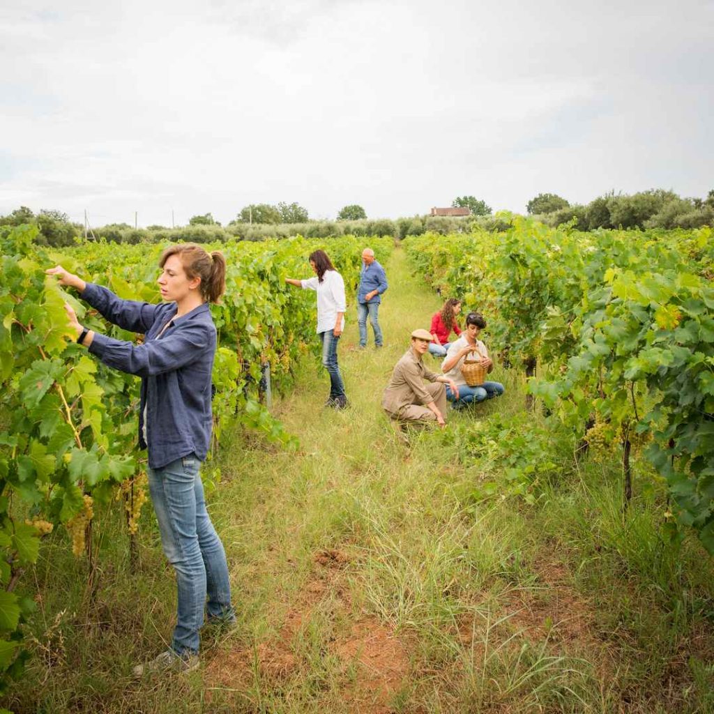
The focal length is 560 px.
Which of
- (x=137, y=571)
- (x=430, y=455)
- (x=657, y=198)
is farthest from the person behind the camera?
(x=657, y=198)

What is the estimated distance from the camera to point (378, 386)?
7117mm

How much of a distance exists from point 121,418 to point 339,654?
170 centimetres

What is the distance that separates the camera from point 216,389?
4.30 meters

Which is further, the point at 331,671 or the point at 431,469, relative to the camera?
the point at 431,469

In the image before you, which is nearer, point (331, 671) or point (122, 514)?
point (331, 671)

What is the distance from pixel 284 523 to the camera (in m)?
3.83

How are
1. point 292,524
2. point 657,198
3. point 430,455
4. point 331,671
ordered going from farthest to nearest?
point 657,198, point 430,455, point 292,524, point 331,671

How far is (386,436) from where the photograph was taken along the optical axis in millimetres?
5312

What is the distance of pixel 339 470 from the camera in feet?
14.8

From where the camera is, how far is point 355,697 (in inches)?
97.1

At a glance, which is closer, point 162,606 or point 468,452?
point 162,606

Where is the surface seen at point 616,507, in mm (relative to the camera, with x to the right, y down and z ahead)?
(1660, 960, 3578)

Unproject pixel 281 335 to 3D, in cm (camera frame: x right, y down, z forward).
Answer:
(-87, -25, 646)

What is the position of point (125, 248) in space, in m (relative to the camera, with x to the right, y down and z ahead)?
(-5.62, -2.64, 13.62)

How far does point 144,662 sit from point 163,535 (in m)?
0.62

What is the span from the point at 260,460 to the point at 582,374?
275 centimetres

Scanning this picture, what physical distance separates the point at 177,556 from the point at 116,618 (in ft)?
2.37

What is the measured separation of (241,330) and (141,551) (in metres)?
2.29

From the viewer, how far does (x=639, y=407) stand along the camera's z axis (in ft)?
10.5

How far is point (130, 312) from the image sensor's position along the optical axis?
2.58m

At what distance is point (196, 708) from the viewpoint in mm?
2357

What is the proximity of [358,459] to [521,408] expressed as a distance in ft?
7.48
